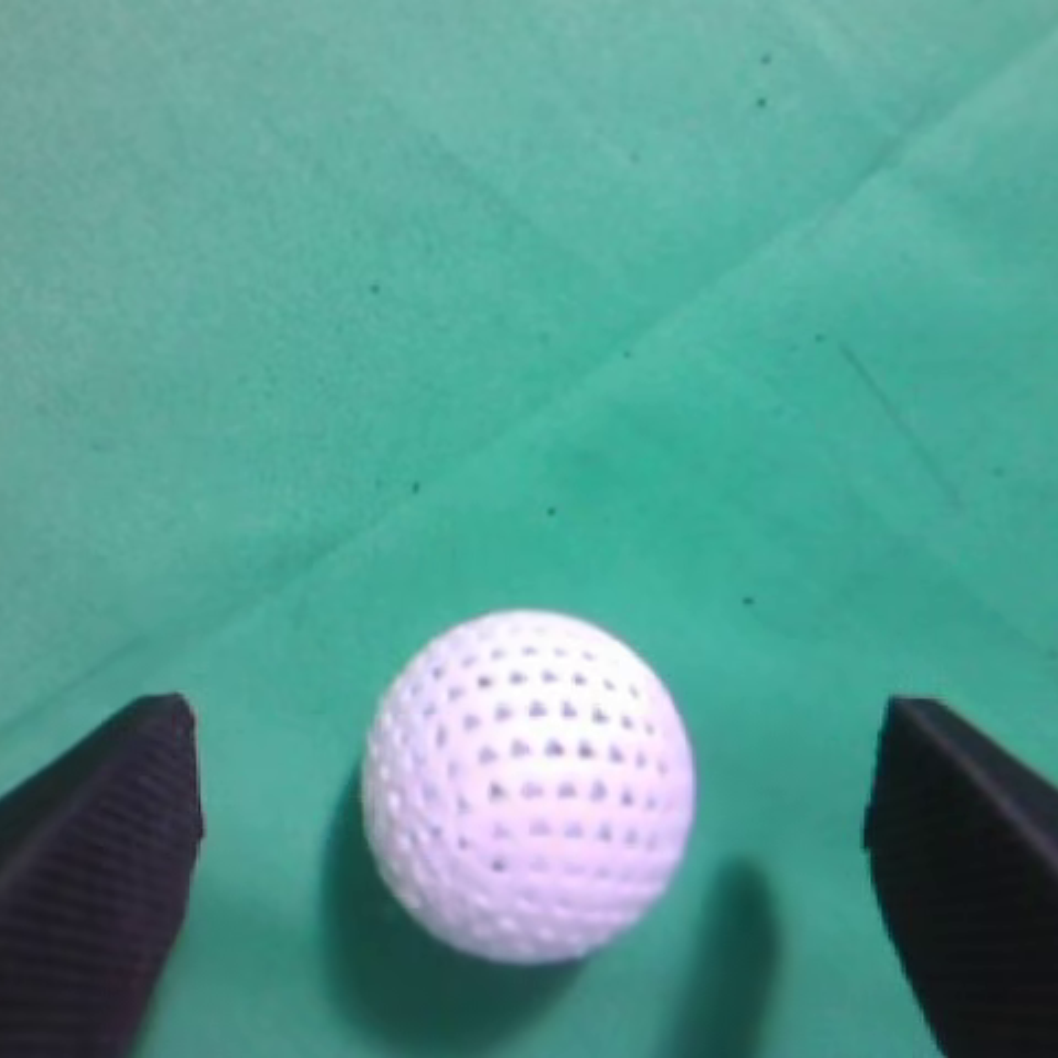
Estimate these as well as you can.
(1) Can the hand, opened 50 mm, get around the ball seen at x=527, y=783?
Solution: yep
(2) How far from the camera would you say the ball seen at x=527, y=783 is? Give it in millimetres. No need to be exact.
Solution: 114 mm
